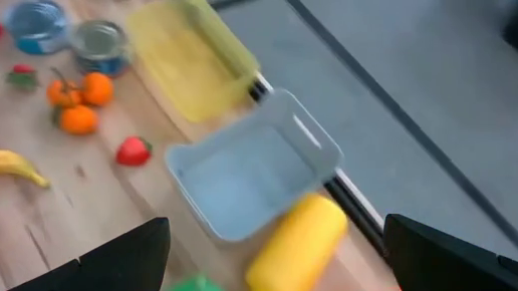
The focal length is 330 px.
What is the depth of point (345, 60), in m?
1.84
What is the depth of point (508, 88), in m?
2.00
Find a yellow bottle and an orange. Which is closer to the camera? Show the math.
Yellow bottle: pixel (289, 264), depth ≈ 36.3 cm
Orange: pixel (97, 93), depth ≈ 44.8 cm
Depths: 36.3 < 44.8
Closer: yellow bottle
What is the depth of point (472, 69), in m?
2.00
